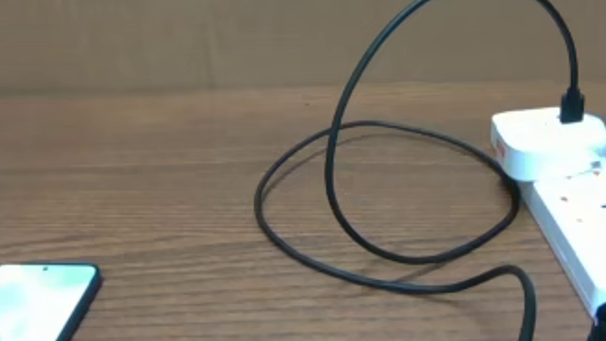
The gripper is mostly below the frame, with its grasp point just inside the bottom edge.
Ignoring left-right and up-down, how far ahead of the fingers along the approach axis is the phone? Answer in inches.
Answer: 8.2 inches
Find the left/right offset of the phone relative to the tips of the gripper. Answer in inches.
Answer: left by 6.2 inches
